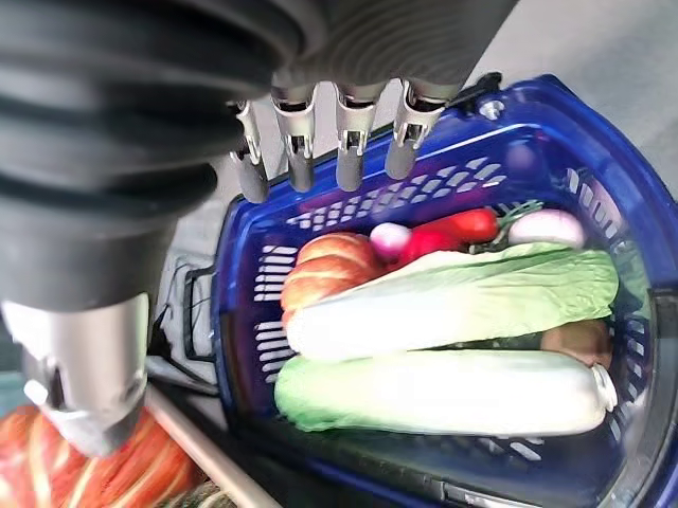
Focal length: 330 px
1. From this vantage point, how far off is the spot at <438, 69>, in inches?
Close to 3.5 in.
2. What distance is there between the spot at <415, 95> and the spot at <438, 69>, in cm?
Roughly 2.5 cm in a straight line.
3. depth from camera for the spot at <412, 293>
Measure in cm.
Looks like 31.8 cm.
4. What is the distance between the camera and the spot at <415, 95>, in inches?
4.4 in or so.
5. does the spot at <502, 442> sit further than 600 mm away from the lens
no
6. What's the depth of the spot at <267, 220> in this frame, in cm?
It's roughly 44.5 cm from the lens.
